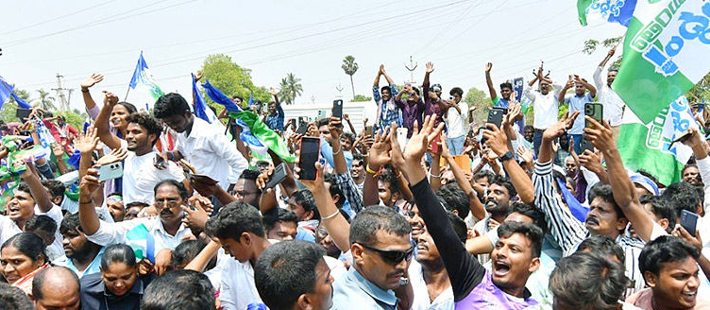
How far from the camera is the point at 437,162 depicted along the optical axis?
7093mm

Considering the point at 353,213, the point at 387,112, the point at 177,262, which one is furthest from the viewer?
the point at 387,112

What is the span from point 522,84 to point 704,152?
21.8 ft

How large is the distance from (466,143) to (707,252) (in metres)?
4.83

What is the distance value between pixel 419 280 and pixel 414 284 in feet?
0.20

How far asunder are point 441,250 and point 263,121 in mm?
4874

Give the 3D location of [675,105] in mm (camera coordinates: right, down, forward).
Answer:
(3079, -478, 6184)

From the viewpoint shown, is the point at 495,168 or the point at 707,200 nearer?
the point at 707,200

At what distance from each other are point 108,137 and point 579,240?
17.8 feet

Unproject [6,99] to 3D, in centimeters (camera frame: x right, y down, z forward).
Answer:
(-475, -75, 946)

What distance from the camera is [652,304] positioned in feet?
10.3

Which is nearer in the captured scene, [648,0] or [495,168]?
[648,0]

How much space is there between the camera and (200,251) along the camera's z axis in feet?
15.1

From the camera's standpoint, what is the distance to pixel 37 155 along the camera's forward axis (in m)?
10.2

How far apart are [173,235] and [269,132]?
2.17 metres

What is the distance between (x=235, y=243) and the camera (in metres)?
3.86

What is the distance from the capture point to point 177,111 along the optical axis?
21.4 feet

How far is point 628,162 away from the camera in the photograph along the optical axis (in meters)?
5.85

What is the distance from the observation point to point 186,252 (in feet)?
15.1

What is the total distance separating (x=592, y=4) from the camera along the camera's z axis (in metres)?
8.37

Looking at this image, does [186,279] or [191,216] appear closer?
[186,279]

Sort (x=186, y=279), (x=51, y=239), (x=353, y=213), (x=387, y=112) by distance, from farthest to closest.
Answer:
(x=387, y=112), (x=353, y=213), (x=51, y=239), (x=186, y=279)

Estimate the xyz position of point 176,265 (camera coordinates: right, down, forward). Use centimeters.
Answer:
(-122, 76, 461)
